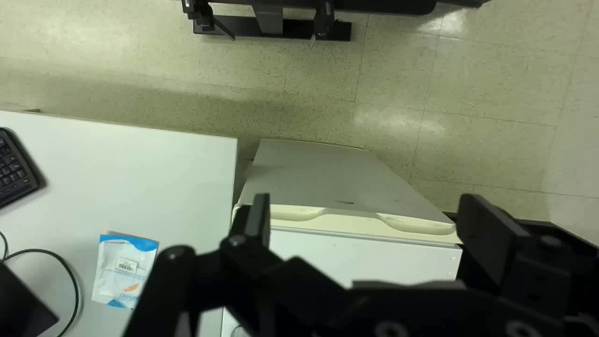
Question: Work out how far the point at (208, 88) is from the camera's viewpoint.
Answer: 162.0 cm

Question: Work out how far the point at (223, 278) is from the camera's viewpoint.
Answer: 11.2 cm

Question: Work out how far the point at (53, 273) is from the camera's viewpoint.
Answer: 87.3 cm

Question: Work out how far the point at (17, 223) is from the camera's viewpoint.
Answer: 84.1 cm

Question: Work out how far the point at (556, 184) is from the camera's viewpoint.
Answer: 176.1 cm

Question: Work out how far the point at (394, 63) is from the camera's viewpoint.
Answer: 160.2 cm

